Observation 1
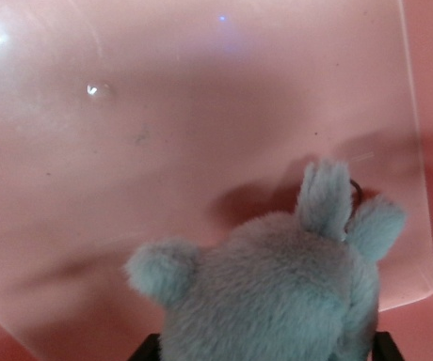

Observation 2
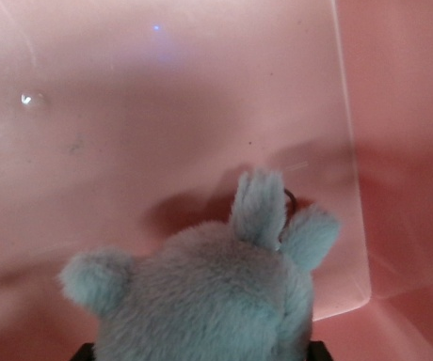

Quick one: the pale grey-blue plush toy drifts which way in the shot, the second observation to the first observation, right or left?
Right.
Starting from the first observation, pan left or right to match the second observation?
Right.
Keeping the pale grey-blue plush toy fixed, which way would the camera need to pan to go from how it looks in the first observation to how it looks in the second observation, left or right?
Right.
